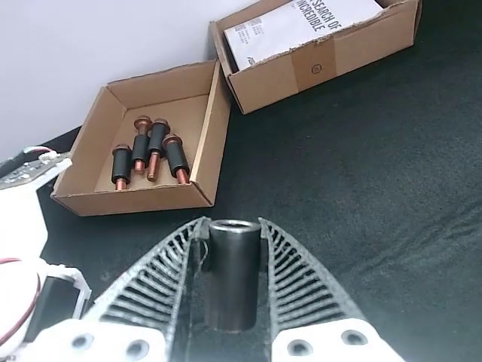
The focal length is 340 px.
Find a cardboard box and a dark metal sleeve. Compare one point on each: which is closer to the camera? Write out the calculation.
Cardboard box: pixel (214, 114), depth ≈ 32.6 cm
Dark metal sleeve: pixel (234, 286), depth ≈ 12.2 cm
Compare the depths: 12.2 < 32.6
Closer: dark metal sleeve
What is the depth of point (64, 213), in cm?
38.1
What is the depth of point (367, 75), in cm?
33.9
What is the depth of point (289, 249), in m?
0.11
